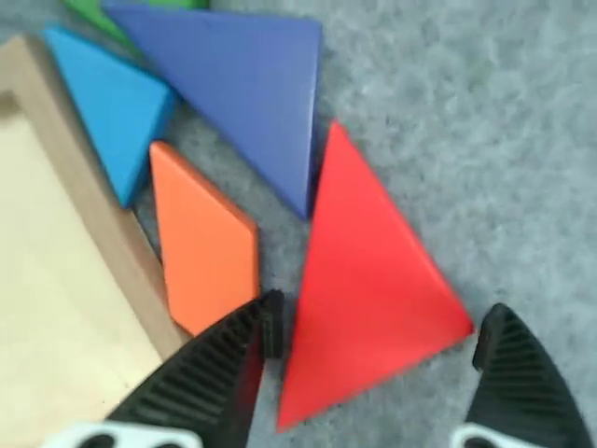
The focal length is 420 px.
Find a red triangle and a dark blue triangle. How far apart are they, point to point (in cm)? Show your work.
Red triangle: pixel (378, 310), depth ≈ 11.1 cm
Dark blue triangle: pixel (243, 69), depth ≈ 9.5 cm
Difference across the image ≈ 6.6 cm
Depth difference = 11.1 - 9.5 = 1.6 cm
Total distance = sqrt(difference across the image^2 + depth difference^2) = sqrt(6.6^2 + 1.6^2) = 6.8 cm
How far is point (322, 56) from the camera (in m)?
0.104
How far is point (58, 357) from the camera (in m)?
0.134
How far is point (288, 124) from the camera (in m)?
0.101
